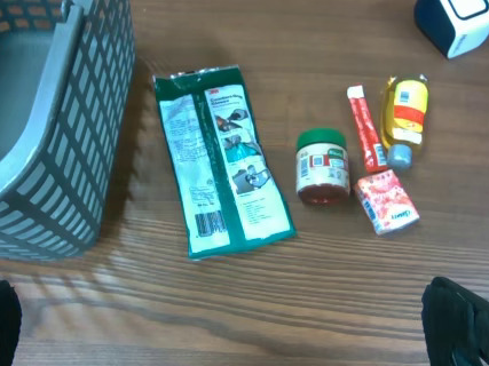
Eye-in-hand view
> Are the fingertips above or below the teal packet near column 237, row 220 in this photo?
below
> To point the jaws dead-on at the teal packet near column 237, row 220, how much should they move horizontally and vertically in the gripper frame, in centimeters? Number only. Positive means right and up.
0.9, -19.5
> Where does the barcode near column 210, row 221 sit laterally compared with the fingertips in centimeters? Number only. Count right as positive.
-2.6
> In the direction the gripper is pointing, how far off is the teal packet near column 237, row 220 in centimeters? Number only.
32.9
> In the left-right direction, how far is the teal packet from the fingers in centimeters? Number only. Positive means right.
0.9
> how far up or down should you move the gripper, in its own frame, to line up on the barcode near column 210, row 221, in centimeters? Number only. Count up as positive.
-19.5
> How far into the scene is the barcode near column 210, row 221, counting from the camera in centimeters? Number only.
47.4
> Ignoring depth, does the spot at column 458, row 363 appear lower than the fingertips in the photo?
yes
